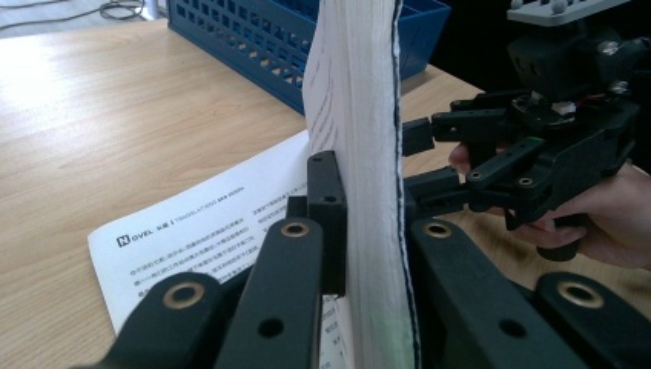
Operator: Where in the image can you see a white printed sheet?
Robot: 200,223
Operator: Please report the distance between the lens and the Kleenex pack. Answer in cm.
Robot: There isn't a Kleenex pack in this view.
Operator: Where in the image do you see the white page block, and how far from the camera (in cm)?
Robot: 356,93, 7.4 centimetres
